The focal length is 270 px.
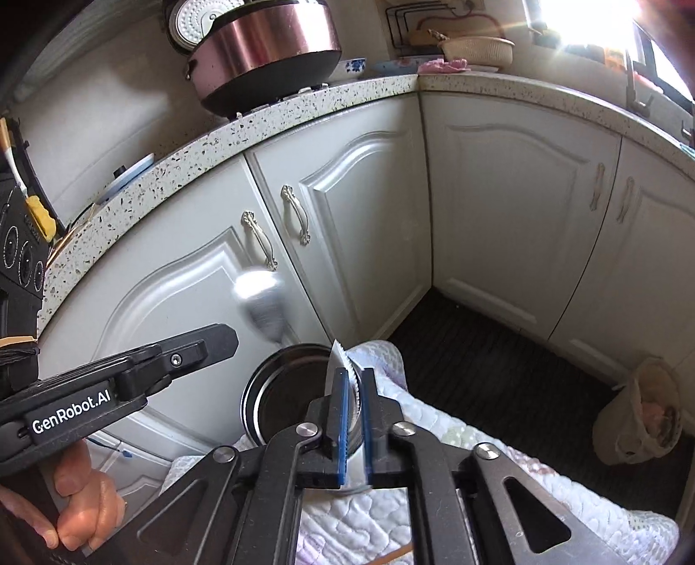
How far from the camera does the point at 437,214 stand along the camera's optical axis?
2.297 feet

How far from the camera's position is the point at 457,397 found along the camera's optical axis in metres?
0.714

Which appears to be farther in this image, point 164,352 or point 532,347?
point 532,347

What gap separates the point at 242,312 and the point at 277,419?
27.2 cm

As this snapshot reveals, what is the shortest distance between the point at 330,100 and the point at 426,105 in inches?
11.88

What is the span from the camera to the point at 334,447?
0.241ft

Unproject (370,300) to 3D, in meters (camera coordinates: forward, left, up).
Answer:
(0.671, -0.052, 0.018)

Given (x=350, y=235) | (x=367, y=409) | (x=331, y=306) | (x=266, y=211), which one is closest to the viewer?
(x=367, y=409)

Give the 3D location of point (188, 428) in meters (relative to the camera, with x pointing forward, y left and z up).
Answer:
(0.388, 0.293, -0.218)

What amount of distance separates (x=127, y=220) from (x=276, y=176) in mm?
213

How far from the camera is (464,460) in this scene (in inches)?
2.59

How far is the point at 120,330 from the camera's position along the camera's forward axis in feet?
0.822

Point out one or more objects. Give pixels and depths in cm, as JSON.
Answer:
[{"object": "steel cup", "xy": [261, 383], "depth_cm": 16.8}, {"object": "knife", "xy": [337, 359], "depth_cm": 13.3}]

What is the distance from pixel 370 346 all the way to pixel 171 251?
12.89 inches

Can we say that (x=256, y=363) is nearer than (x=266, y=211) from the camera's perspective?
No

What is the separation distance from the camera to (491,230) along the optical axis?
0.606m

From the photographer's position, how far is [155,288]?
0.904 ft

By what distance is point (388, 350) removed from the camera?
453 millimetres
